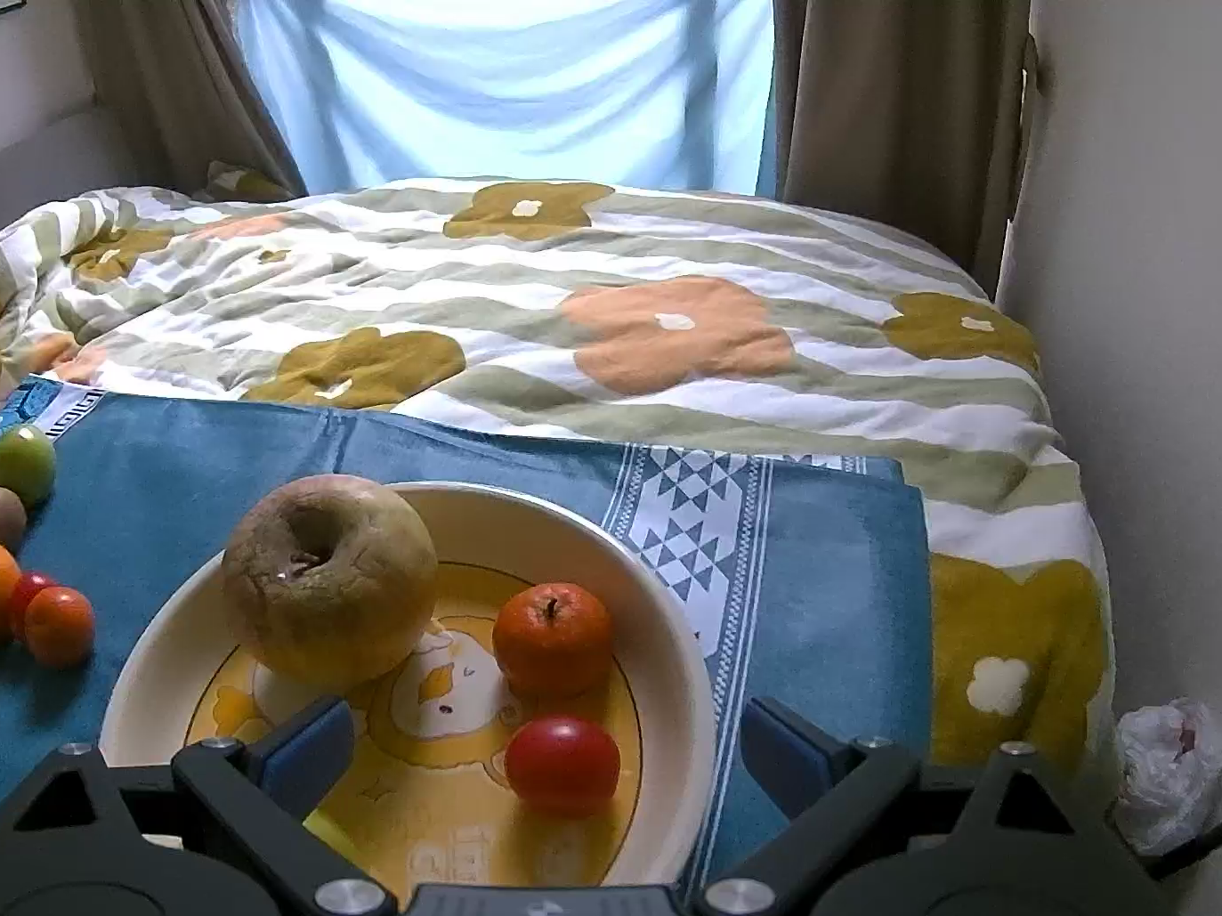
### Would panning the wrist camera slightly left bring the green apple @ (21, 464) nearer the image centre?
Yes.

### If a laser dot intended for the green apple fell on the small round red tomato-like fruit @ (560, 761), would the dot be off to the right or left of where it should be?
Right.

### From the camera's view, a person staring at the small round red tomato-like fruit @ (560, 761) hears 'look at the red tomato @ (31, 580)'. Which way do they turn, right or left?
Left.

